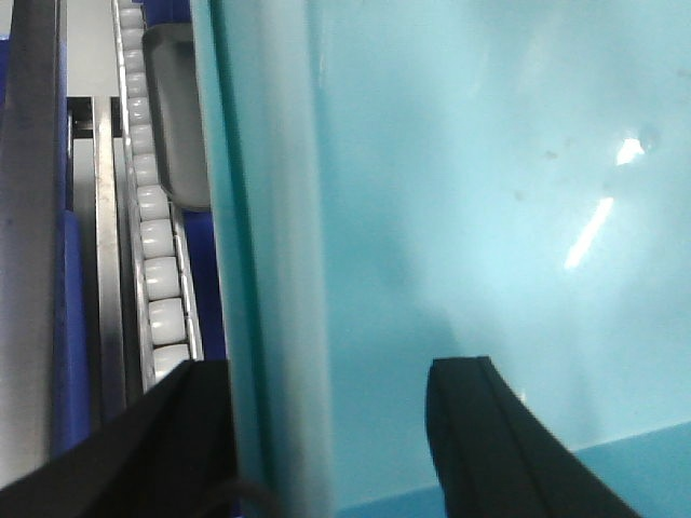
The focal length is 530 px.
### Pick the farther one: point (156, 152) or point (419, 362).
point (156, 152)

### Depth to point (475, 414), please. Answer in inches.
3.4

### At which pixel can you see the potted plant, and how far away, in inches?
potted plant not found

